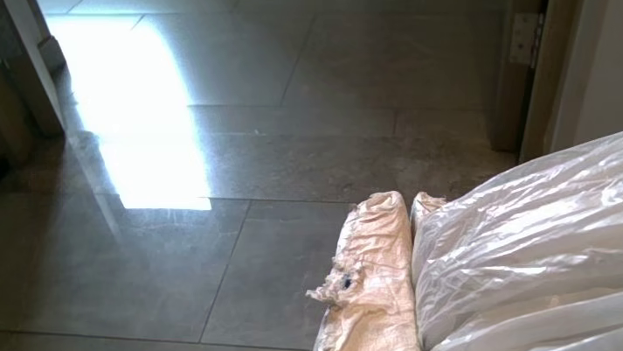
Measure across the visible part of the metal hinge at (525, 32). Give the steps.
Physical size ≈ 9.4 cm
Edges: (521, 64), (529, 13)
Apparent size = √((529 - 521)² + (64 - 13)²) = 52 px
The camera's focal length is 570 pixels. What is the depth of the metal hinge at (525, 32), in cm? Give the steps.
Distance from the camera = focal length · physical size / apparent size = 570 · 9.4 / 52 = 103.0 cm
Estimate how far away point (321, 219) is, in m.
1.13
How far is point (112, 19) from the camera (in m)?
1.95
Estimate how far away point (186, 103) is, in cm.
149.1
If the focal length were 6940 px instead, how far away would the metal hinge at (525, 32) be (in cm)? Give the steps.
Distance from the camera = focal length · physical size / apparent size = 6940 · 9.4 / 52 = 1254.5 cm
